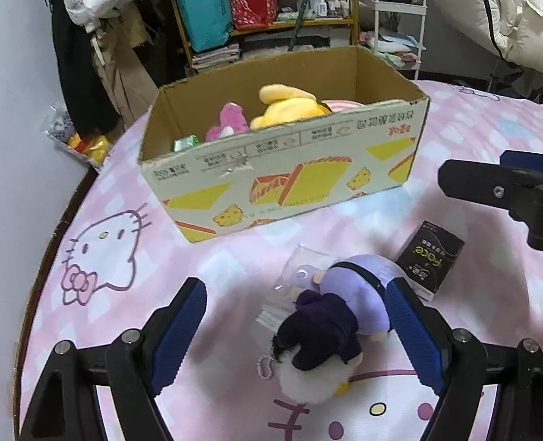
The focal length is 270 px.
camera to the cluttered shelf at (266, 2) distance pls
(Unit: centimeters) around 73.9 centimeters
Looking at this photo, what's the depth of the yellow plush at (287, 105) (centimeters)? around 22.3 centimeters
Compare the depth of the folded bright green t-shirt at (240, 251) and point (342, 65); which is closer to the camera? I can't find the folded bright green t-shirt in this picture.
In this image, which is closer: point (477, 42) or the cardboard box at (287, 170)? the cardboard box at (287, 170)
